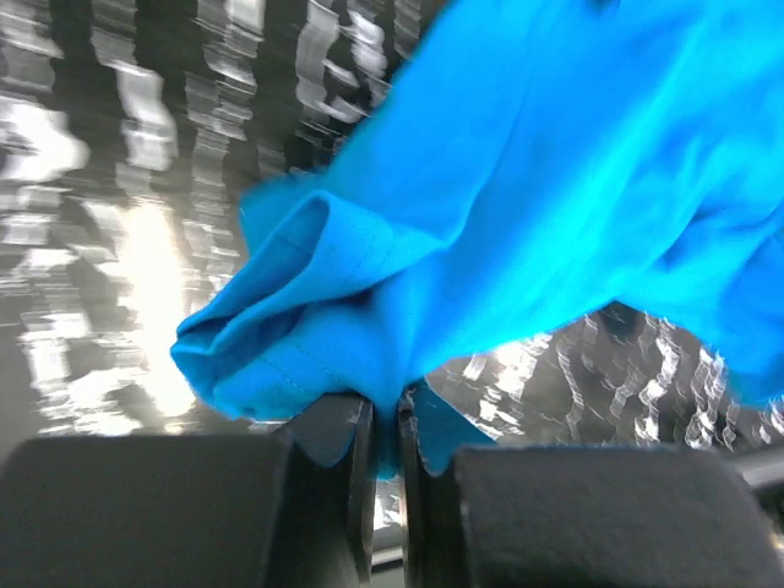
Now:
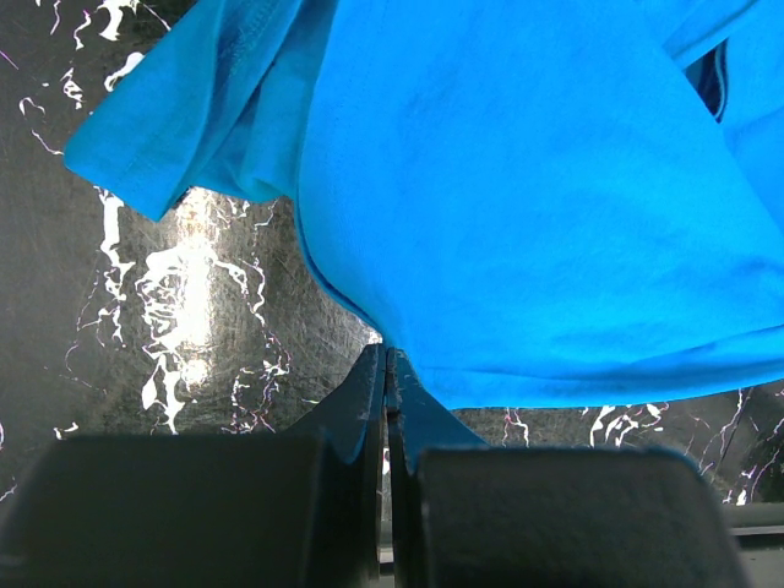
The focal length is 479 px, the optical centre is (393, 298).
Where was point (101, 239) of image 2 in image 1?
[32, 379]
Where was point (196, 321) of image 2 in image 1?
[118, 422]
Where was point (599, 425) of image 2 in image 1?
hidden
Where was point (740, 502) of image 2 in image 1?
hidden
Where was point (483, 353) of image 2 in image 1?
hidden
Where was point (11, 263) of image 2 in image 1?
out of view
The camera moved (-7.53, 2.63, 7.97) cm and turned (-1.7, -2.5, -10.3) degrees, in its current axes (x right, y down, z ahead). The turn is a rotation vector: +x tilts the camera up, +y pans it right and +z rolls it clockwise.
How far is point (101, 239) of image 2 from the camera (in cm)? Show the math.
In image 1: (32, 379)
Lens distortion: small
Without the rotation = (32, 379) rotated by (1.7, 2.5, 10.3) degrees = (58, 301)
Disparity in y = 301 - 239 = 62 px
Pixels from centre = 301 - 298 = 3 px
Depth = (focal length * move down - pixels from centre * move ahead) / disparity = (479 * 2.63 - 3 * 7.97) / 62 = (1259.77 - 23.91) / 62 = 1235.86 / 62 = 19.9 cm
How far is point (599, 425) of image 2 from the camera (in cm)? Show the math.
In image 1: hidden, so can't triangulate
Estimated depth ≈ 29.0 cm
